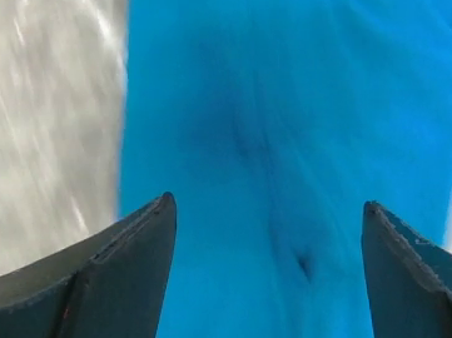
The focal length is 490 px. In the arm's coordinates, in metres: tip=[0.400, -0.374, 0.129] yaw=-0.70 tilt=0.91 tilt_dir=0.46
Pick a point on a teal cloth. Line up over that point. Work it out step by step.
Teal cloth: at (309, 60)
Going straight down, the gripper lands at: (180, 172)
Offset right in the picture ~ 0.071 m
Offset up in the picture ~ 0.059 m
Picture right, in the arm's axes = (cos(yaw), sin(yaw)) = (cos(-0.70), sin(-0.70)) = (0.765, -0.644)
Picture up, in the arm's axes = (-sin(yaw), cos(yaw)) = (0.644, 0.765)
Move = offset right * picture right + offset up * picture up = 0.071 * (0.765, -0.644) + 0.059 * (0.644, 0.765) = (0.092, -0.001) m
New position = tip + move = (0.400, -0.374) + (0.092, -0.001) = (0.492, -0.375) m
Length of the move = sqrt(0.092**2 + (-0.001)**2) = 0.092 m
Lined up before moving (within 0.02 m)? 0.092 >= 0.02, so no
